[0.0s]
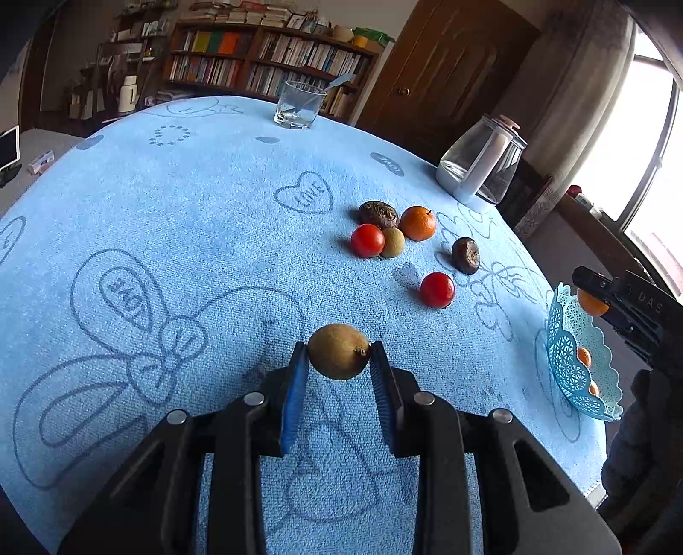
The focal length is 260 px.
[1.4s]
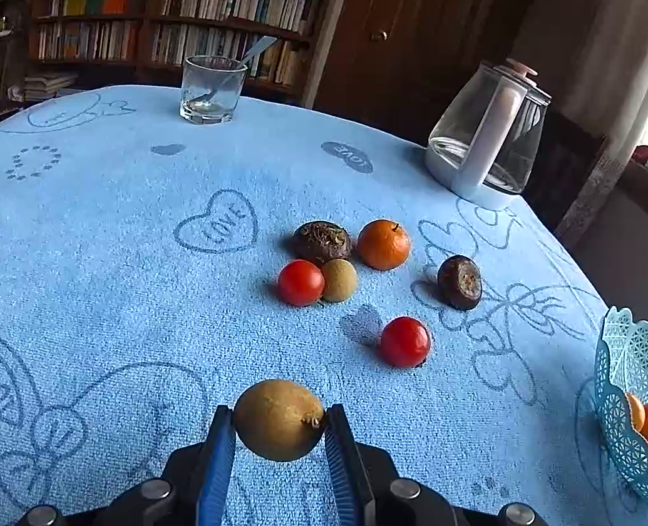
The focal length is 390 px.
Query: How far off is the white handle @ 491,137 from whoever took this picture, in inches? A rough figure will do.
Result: 16 in
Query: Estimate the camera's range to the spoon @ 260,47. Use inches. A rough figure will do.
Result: 15 in
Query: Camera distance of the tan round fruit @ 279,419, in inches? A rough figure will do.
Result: 4 in
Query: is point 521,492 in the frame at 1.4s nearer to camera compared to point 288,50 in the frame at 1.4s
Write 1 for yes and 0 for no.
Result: 1
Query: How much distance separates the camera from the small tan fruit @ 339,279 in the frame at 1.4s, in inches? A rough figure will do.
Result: 9 in
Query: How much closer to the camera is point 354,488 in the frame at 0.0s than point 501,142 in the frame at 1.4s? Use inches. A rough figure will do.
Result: 12 in
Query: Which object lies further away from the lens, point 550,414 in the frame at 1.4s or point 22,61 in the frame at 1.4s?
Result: point 22,61 in the frame at 1.4s
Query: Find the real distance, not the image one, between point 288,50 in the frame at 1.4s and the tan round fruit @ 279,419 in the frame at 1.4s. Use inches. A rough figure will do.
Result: 70 in
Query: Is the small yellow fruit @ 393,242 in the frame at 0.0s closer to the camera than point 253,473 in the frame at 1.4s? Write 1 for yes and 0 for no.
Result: 0
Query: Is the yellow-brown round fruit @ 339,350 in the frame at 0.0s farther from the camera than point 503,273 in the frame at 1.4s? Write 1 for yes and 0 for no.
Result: 0
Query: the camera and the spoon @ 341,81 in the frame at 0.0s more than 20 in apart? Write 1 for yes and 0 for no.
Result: 0
